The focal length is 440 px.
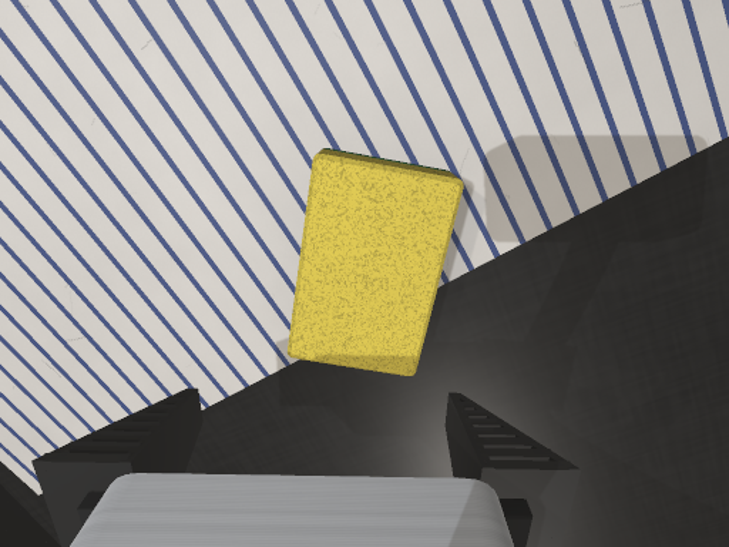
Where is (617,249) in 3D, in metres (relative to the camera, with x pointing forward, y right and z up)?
(0.227, 0.130, 0.012)

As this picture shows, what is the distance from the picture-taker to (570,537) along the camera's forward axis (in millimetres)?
300

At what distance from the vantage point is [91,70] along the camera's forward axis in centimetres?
19.7

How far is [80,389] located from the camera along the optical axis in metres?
0.26

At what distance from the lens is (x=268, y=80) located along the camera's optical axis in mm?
198

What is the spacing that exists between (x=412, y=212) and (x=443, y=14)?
0.09 metres

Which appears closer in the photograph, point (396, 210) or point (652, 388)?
point (396, 210)

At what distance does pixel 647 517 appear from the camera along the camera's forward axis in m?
0.29

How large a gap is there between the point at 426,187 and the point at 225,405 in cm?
17.7

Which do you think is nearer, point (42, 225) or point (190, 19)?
point (190, 19)

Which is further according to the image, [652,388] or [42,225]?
[652,388]

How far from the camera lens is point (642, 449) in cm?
27.2

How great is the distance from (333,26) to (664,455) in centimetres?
30.9

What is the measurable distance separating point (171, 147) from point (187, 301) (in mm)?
80

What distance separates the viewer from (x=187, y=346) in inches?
9.75

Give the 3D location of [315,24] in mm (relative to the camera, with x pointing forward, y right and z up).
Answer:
(190, -21, 108)

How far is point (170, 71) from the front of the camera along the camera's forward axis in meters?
0.20
